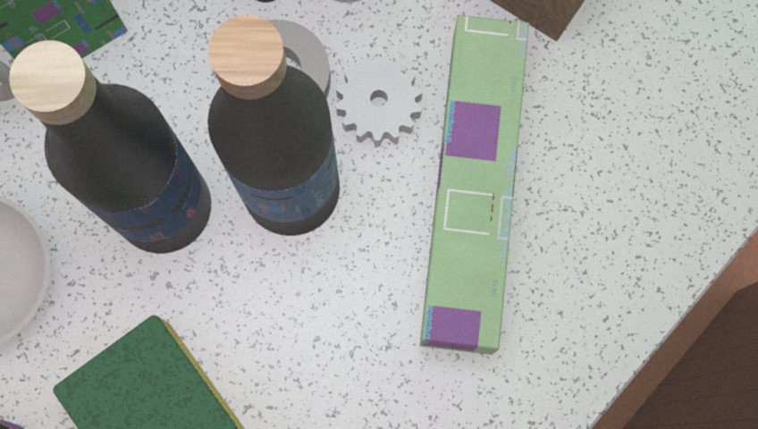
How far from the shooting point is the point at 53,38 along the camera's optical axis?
620 millimetres

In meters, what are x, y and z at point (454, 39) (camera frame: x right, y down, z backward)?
(0.045, -0.105, -0.629)

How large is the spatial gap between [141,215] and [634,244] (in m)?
0.295

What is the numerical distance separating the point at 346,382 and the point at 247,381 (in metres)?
0.059

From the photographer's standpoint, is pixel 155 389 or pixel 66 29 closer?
pixel 155 389

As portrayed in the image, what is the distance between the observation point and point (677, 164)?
2.128 feet

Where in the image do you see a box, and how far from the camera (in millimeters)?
(475, 187), 606 millimeters

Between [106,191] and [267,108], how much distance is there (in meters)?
0.099

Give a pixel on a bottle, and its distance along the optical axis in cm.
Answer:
(272, 130), 47.1 cm

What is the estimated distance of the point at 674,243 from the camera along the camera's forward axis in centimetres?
63.8

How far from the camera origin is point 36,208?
64.2 centimetres

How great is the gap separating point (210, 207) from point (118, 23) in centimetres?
12.9

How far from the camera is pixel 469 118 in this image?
615 mm

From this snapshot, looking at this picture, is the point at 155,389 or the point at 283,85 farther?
the point at 155,389

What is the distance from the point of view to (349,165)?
64.8 centimetres

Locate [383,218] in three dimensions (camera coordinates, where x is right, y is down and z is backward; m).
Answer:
(0.003, 0.002, -0.641)

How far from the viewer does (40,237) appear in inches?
24.26

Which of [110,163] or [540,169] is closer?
[110,163]

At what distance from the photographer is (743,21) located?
0.669 m
